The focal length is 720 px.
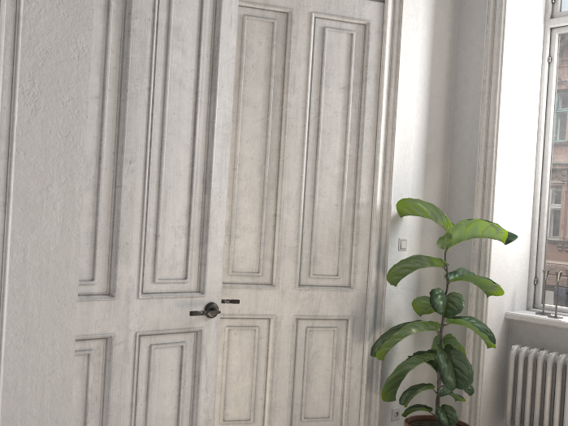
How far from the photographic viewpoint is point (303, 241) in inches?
167

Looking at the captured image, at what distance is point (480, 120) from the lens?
4597mm

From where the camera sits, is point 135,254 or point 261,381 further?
point 261,381

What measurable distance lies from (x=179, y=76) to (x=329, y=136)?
1.13m

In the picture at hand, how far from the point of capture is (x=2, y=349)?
291cm

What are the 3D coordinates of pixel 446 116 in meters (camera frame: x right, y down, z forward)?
(1.08, -0.64, 4.78)

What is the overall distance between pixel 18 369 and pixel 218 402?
1413 millimetres

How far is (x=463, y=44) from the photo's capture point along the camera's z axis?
4.78 metres

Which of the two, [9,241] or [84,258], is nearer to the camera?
[9,241]

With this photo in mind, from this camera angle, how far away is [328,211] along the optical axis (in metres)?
4.29

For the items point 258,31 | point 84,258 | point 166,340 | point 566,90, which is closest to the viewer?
point 84,258

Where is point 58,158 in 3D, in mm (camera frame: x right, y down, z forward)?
(-953, -228, 3052)

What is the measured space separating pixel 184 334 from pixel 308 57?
1768mm

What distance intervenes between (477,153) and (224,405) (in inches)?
88.3

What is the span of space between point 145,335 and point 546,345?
8.46 feet

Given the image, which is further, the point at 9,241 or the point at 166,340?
the point at 166,340

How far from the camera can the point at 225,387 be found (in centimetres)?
411

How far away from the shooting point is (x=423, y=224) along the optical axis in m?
4.67

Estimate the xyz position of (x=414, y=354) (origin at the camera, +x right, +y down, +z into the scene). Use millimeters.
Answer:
(797, 864, 4397)

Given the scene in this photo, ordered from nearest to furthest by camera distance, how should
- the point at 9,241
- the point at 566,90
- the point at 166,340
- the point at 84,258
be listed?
the point at 9,241
the point at 84,258
the point at 166,340
the point at 566,90

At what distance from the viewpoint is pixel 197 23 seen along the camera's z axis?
3.53m

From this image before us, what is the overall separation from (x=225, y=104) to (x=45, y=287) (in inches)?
49.7

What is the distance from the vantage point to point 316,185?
168 inches
